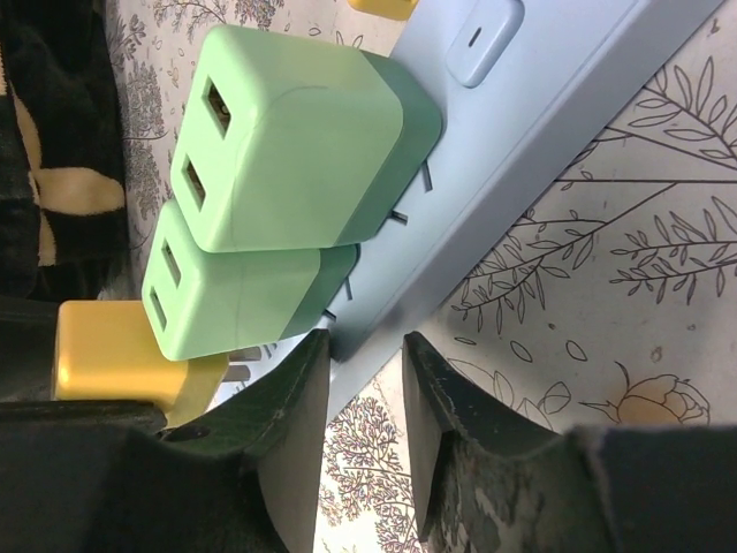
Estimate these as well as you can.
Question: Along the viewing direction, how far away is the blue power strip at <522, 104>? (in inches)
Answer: 3.7 inches

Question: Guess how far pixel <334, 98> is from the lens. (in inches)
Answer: 3.5 inches

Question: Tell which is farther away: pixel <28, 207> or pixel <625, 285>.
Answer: Pixel <28, 207>

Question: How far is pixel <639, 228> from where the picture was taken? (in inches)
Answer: 4.2 inches

